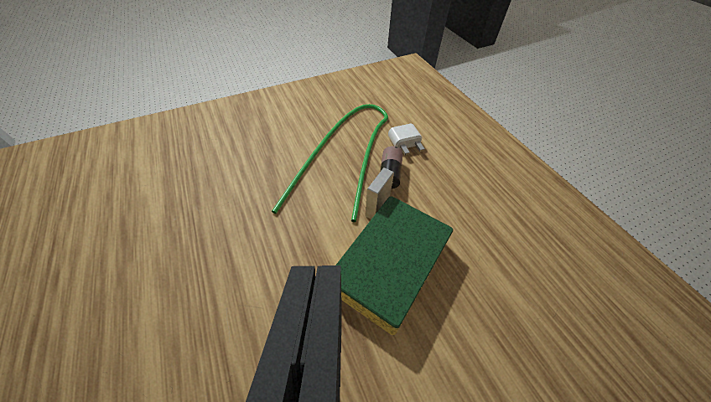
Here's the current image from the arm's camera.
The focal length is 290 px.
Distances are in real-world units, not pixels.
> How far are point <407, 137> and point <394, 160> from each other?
5.5 centimetres
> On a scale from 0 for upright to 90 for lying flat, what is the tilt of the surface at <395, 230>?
90 degrees
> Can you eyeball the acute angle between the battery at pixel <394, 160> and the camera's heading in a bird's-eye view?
8 degrees
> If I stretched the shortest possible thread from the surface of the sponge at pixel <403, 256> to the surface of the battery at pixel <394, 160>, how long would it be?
3.4 centimetres
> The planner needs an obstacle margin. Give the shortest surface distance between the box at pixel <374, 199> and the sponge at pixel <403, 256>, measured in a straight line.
0.5 centimetres
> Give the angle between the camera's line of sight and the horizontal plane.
53 degrees
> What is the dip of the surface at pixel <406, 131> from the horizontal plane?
0 degrees
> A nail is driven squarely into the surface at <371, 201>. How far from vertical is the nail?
90 degrees
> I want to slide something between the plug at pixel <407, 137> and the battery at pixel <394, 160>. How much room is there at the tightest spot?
0.6 centimetres
